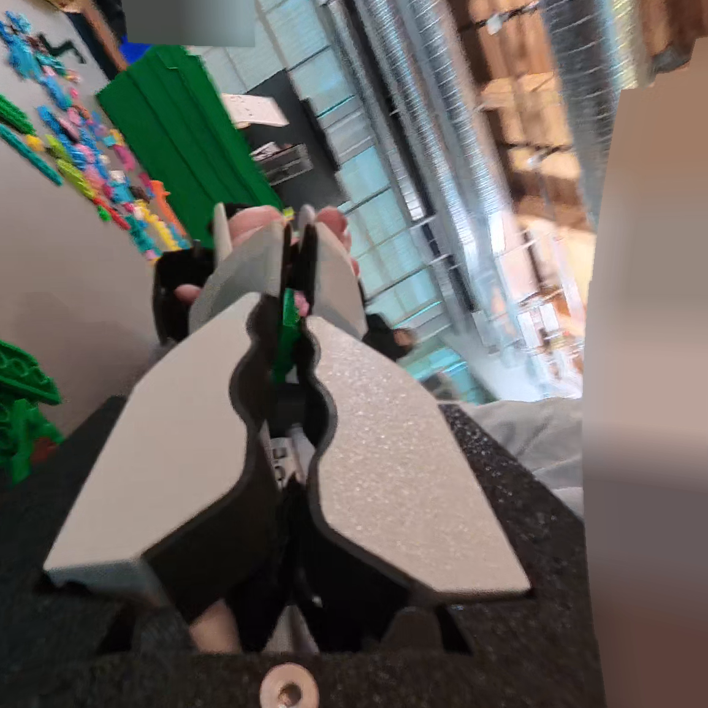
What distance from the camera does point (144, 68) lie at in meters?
0.541

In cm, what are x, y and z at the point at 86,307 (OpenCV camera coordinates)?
(-14.0, -2.4, 23.7)

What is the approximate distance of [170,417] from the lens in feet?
0.280

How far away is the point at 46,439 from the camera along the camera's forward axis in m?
0.124

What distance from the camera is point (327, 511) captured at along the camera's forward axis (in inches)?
2.87

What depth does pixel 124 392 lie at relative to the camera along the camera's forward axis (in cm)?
22.8

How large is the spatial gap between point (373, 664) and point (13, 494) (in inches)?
2.21

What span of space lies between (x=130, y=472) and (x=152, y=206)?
0.521 metres

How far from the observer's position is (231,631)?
18.7 centimetres

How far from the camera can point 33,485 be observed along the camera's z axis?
0.227 ft

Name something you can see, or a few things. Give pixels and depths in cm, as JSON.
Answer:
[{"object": "thin green plate", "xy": [289, 325], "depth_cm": 12.9}]

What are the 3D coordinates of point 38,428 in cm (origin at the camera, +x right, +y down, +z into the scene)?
(-8.8, 2.1, 12.5)

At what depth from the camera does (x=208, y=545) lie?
0.066 meters
